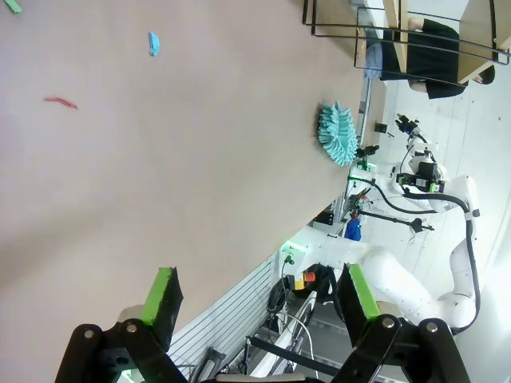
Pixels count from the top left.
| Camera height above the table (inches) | 8 |
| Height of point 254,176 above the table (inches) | 0 |
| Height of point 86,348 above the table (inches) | 5 |
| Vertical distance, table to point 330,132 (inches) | 1 |
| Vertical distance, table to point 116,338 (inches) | 5 |
